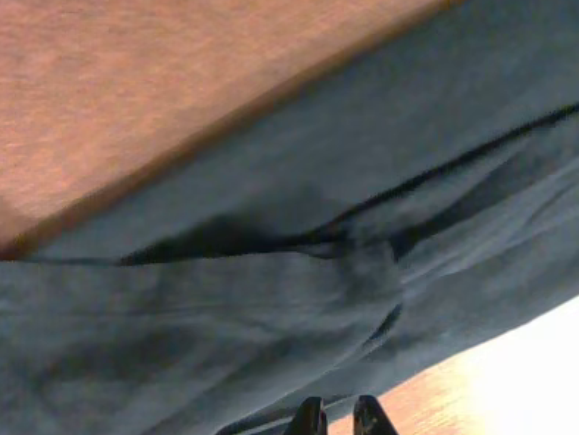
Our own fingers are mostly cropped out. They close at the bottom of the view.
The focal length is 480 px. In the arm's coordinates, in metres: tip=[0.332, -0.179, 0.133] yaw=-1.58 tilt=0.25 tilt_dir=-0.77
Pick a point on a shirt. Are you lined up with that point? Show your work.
Shirt: at (241, 281)
Spot straight below the gripper: (292, 243)
Offset right in the image: about -0.024 m
Offset up in the image: about -0.015 m
Image right, in the arm's axes = (cos(yaw), sin(yaw)) = (cos(-1.58), sin(-1.58)) = (-0.009, -1.000)
Image up, in the arm's axes = (-sin(yaw), cos(yaw)) = (1.000, -0.009)
Move = offset right * image right + offset up * image up = -0.024 * (-0.009, -1.000) + (-0.015) * (1.000, -0.009) = (-0.015, 0.024) m
New position = tip + move = (0.332, -0.179) + (-0.015, 0.024) = (0.317, -0.155) m
Length of the move = sqrt((-0.015)^2 + 0.024^2) = 0.028 m
Lined up (within 0.02 m)? 0.028 >= 0.02, so no
